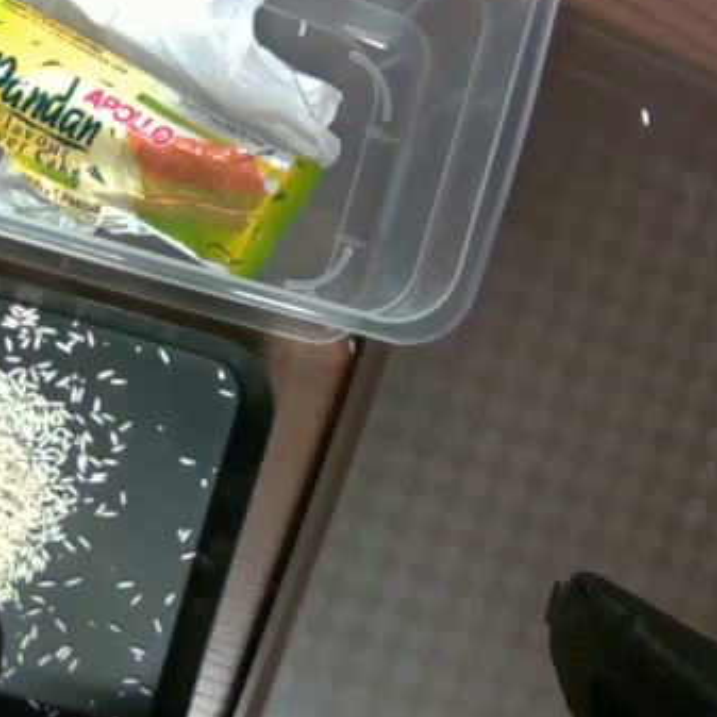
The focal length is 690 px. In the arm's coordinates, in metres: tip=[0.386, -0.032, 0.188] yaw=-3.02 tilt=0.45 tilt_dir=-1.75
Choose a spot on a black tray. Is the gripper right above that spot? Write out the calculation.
Black tray: at (201, 422)
Spot straight below the gripper: (200, 437)
Gap right in the image ≈ 0.001 m
Gap up in the image ≈ 0.007 m
Image right, in the arm's axes = (cos(yaw), sin(yaw)) = (cos(-3.02), sin(-3.02)) = (-0.993, -0.121)
Image up, in the arm's axes = (-sin(yaw), cos(yaw)) = (0.121, -0.993)
Move = gap right × image right + gap up × image up = 0.001 × (-0.993, -0.121) + 0.007 × (0.121, -0.993) = (0.000, -0.007) m
New position = tip + move = (0.386, -0.032) + (0.000, -0.007) = (0.386, -0.039) m
Distance to move = √(0.000² + (-0.007)²) = 0.007 m
Lined up (within 0.02 m)? 0.007 < 0.02, so yes
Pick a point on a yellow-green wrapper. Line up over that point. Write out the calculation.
Yellow-green wrapper: at (115, 145)
Spot straight below the gripper: (200, 437)
Gap right in the image ≈ -0.032 m
Gap up in the image ≈ 0.110 m
Image right, in the arm's axes = (cos(yaw), sin(yaw)) = (cos(-3.02), sin(-3.02)) = (-0.993, -0.121)
Image up, in the arm's axes = (-sin(yaw), cos(yaw)) = (0.121, -0.993)
Move = gap right × image right + gap up × image up = -0.032 × (-0.993, -0.121) + 0.110 × (0.121, -0.993) = (0.045, -0.105) m
New position = tip + move = (0.386, -0.032) + (0.045, -0.105) = (0.431, -0.137) m
Distance to move = √(0.045² + (-0.105)²) = 0.114 m
Lined up before the move (within 0.02 m)? 0.114 ≥ 0.02, so no
